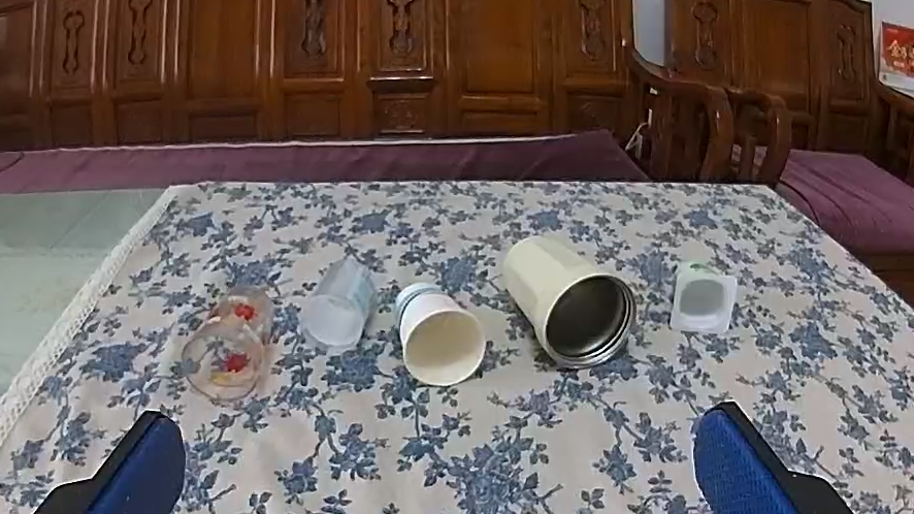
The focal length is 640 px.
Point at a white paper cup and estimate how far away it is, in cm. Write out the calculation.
Position in the image: (444, 345)
Edge pixels: (401, 339), (480, 326)
Size in pixels = √((480 - 401)² + (339 - 326)²) = 80 px
Physical size ≈ 6.7 cm
Distance from the camera = focal length · physical size / size in pixels = 640 · 6.7 / 80 = 53.6 cm
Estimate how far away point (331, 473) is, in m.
0.432
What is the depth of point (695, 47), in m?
1.559
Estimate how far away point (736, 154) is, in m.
1.188
